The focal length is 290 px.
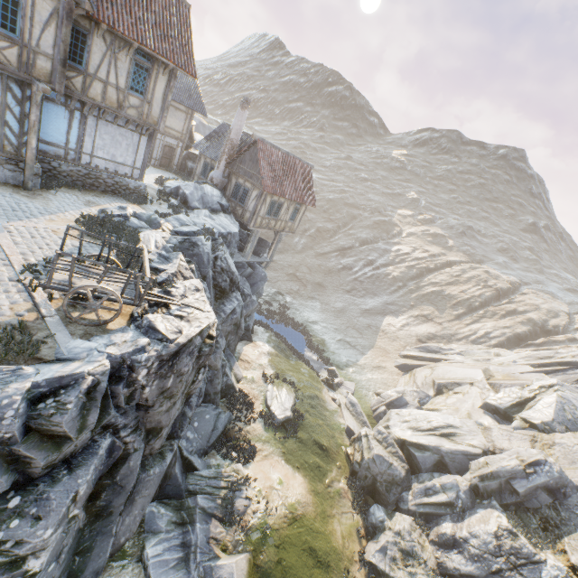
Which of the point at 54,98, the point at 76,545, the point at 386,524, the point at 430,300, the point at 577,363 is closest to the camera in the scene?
the point at 76,545

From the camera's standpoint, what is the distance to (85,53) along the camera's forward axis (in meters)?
11.8

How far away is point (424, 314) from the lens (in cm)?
3956

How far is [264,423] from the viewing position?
16703 mm

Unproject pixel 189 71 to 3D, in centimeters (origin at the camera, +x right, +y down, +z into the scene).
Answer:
(-494, -1076, 1432)

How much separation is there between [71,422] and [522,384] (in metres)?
29.2

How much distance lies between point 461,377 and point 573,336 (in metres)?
22.1

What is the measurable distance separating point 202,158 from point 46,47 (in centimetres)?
1567

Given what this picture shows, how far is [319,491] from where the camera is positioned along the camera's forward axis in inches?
584

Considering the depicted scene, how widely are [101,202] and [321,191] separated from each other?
177 ft

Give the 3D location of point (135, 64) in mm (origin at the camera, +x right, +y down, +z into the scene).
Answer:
(-6968, -10156, 13078)

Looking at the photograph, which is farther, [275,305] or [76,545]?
[275,305]

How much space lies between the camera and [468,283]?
4512cm

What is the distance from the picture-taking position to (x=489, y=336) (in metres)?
35.7

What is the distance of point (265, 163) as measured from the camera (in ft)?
69.7

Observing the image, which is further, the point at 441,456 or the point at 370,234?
the point at 370,234

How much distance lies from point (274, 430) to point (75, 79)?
19331mm

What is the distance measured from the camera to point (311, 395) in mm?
21359

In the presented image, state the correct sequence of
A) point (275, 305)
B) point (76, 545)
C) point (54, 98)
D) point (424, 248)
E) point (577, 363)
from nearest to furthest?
point (76, 545) → point (54, 98) → point (577, 363) → point (275, 305) → point (424, 248)

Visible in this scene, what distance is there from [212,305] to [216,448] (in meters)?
6.87

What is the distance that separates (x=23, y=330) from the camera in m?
6.11

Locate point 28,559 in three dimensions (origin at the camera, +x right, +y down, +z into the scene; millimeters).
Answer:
(-4864, 5049, 5395)
